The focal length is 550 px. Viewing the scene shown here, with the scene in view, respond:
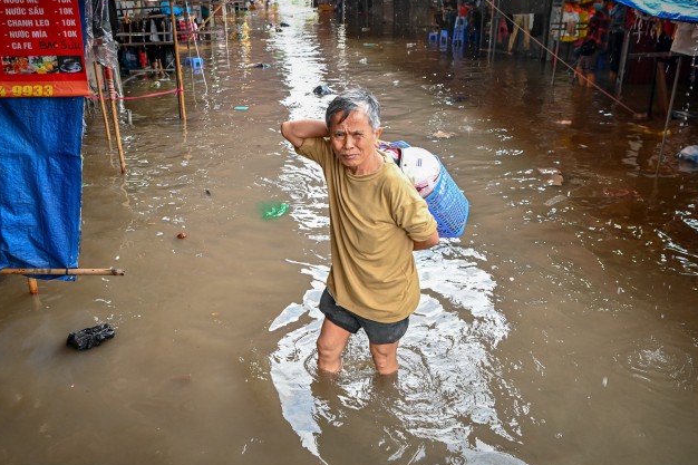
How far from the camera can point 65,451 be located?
270 centimetres

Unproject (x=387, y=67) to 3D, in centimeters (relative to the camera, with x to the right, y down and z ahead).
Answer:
(100, -432, 1435)

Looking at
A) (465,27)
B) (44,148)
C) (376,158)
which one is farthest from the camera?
(465,27)

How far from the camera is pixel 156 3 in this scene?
12.6 meters

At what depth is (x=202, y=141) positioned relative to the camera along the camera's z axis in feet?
25.7

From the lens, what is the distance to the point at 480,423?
302cm

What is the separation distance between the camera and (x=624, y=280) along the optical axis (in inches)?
173

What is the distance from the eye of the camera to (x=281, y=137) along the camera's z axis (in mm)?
8037

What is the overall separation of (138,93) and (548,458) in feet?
34.6

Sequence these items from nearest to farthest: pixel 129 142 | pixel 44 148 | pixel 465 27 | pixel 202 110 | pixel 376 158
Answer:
pixel 376 158 → pixel 44 148 → pixel 129 142 → pixel 202 110 → pixel 465 27

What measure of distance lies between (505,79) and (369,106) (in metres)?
11.1

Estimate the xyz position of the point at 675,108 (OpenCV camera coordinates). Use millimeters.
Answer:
(5518, -2101, 9454)

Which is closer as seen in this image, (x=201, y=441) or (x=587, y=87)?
(x=201, y=441)

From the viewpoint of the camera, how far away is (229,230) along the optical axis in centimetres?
515

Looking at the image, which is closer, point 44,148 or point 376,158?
point 376,158

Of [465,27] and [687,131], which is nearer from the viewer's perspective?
[687,131]

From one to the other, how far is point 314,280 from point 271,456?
70.8 inches

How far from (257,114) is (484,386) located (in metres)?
7.23

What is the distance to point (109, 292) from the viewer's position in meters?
4.07

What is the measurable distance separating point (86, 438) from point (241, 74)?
38.6 feet

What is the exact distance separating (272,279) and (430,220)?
85.1 inches

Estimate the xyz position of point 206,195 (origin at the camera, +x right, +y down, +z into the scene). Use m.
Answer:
(-1.53, -0.40, 5.89)

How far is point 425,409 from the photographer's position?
311 centimetres
